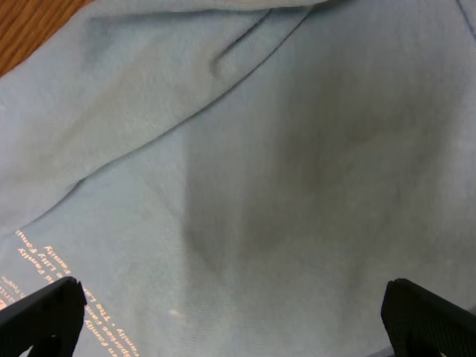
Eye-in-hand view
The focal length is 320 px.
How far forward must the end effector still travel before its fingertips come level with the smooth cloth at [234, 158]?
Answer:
7 centimetres
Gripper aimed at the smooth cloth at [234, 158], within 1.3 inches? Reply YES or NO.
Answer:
YES
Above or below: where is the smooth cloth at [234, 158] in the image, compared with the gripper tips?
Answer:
above
